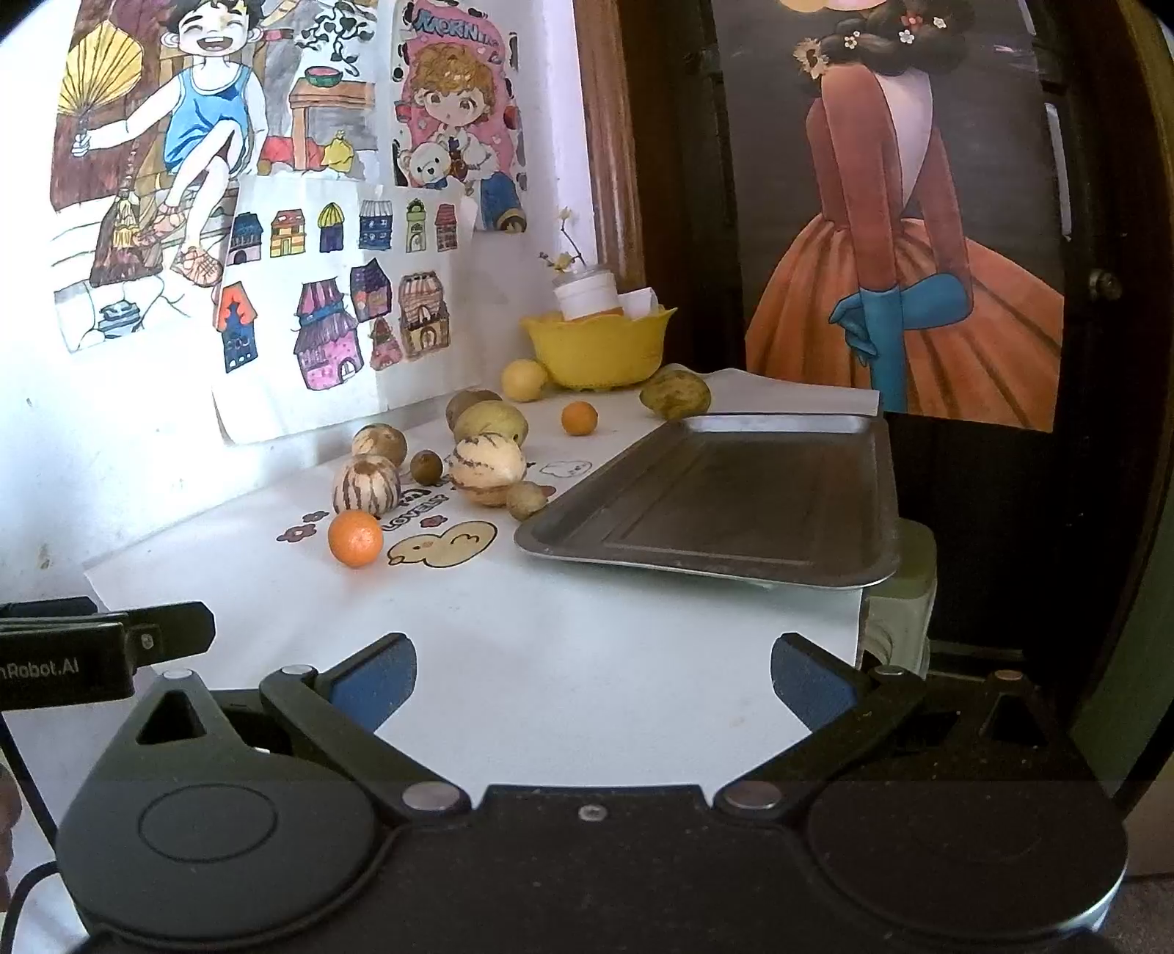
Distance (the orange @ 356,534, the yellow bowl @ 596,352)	0.449 meters
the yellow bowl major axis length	0.167 meters
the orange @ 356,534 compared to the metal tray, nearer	the orange
